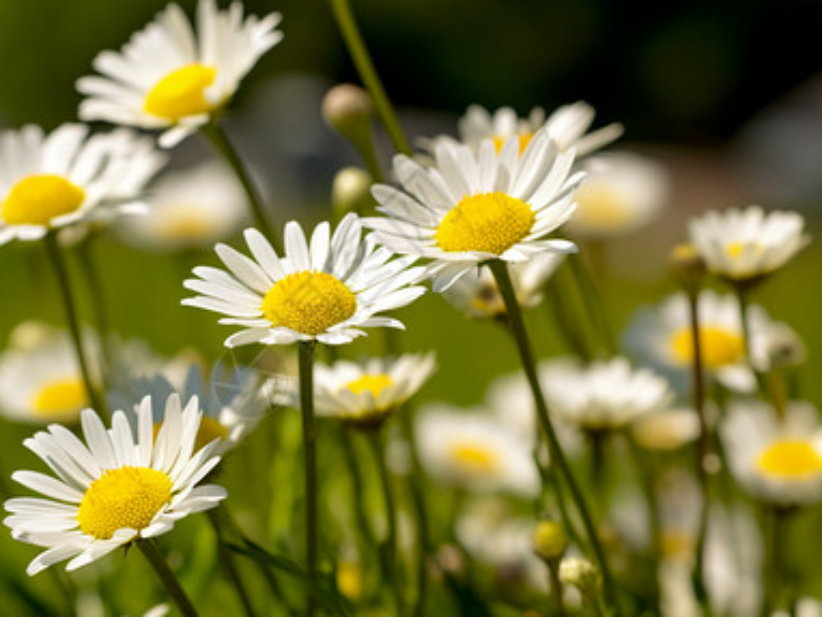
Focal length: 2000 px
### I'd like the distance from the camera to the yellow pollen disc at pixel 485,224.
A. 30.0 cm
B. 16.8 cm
A. 30.0 cm

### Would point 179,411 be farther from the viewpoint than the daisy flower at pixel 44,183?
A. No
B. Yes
A. No

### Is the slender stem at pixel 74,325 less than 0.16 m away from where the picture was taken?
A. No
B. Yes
A. No

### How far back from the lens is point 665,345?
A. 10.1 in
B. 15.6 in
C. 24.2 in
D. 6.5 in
B. 15.6 in

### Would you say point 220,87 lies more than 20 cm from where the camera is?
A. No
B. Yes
B. Yes

